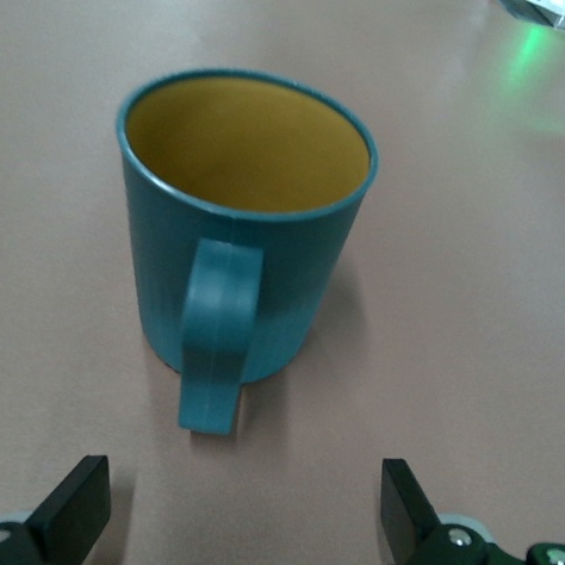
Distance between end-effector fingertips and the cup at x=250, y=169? 11.5 cm
